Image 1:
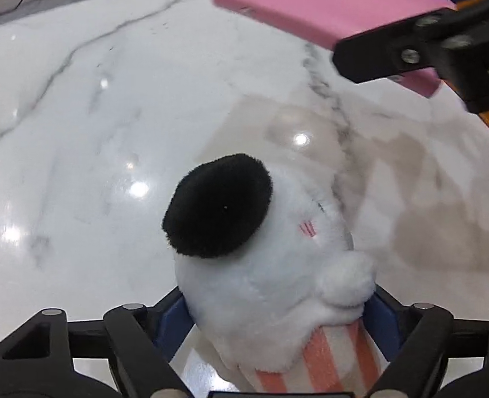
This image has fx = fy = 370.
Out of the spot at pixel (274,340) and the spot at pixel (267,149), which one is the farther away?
the spot at pixel (267,149)
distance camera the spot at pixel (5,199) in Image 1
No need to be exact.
about 8in
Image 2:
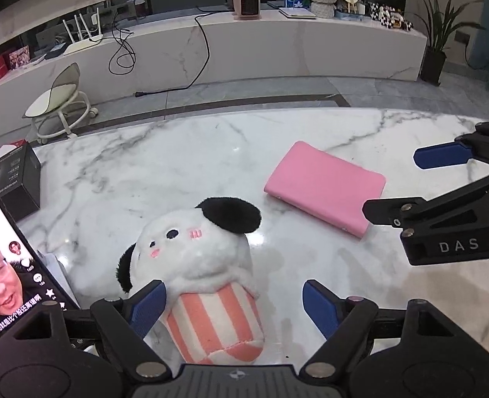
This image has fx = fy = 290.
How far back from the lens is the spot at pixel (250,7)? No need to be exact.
about 42in
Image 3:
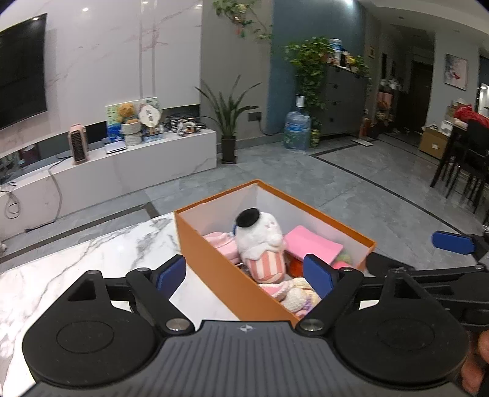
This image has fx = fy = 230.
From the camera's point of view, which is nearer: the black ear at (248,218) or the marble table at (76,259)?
the black ear
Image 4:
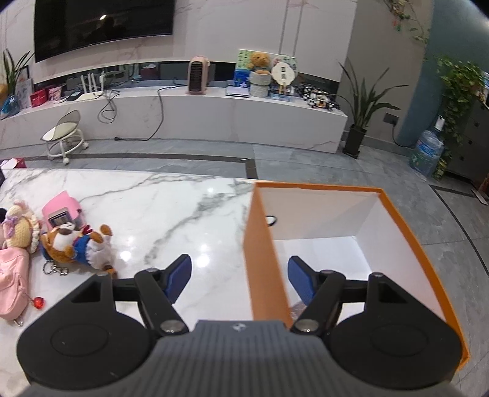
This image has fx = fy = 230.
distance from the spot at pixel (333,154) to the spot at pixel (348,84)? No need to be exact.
about 23in
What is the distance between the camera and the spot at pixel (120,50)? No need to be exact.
about 47in
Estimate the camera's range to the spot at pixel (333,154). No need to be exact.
about 60in
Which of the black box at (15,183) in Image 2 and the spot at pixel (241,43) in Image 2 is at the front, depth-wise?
the black box at (15,183) in Image 2
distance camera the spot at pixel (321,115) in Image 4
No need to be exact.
about 53in
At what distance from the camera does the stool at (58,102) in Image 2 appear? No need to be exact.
about 38in
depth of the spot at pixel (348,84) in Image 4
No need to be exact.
about 56in
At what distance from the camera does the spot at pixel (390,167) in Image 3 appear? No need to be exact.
about 86in
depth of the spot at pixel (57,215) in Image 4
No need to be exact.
about 11in
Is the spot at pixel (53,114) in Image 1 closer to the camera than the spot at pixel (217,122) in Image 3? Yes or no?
yes
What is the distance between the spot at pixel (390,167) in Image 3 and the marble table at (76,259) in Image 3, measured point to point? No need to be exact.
about 108in
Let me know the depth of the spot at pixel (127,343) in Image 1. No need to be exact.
about 3in
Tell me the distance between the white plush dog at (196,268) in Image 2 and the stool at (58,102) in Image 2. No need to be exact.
about 47in
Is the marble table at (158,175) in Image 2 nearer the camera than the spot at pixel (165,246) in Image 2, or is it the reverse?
the spot at pixel (165,246) in Image 2
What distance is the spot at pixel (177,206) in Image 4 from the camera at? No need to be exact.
about 16in
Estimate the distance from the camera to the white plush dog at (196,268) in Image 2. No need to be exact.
about 6in
